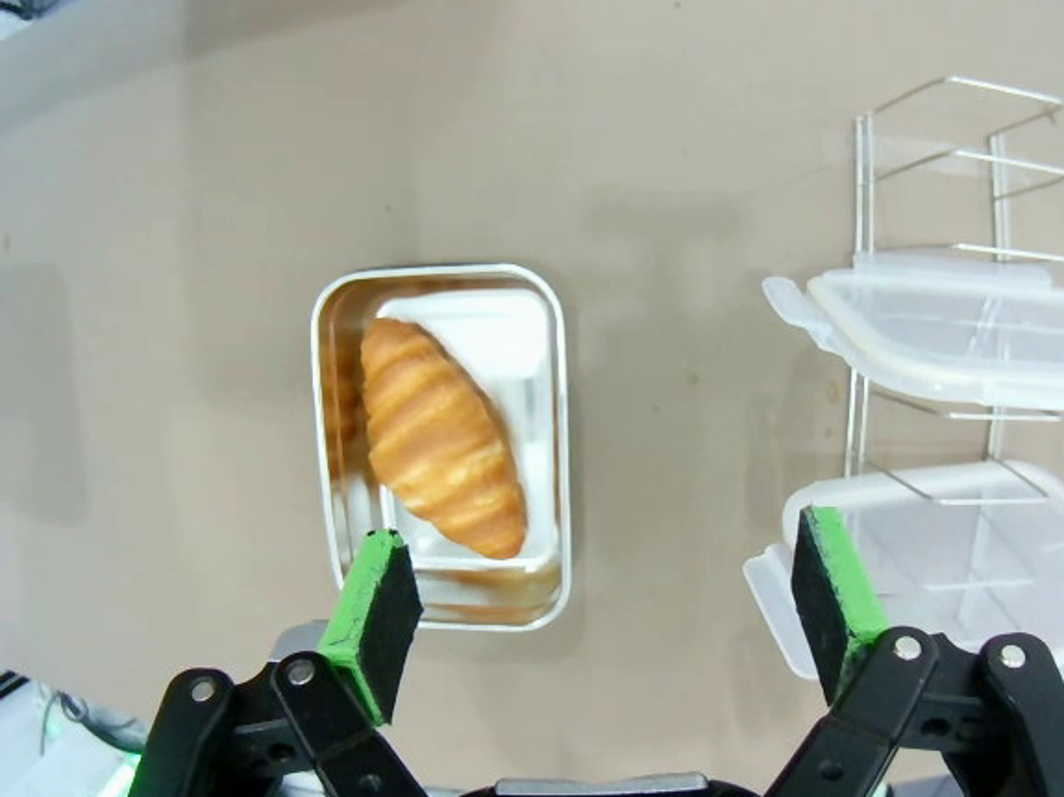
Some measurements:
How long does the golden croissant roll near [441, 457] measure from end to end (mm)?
130 millimeters
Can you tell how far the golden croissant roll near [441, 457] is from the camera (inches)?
13 inches
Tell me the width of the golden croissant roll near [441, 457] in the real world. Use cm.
7 centimeters
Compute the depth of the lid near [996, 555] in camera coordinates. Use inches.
11 inches
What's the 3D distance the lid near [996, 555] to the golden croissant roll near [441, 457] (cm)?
28 centimeters
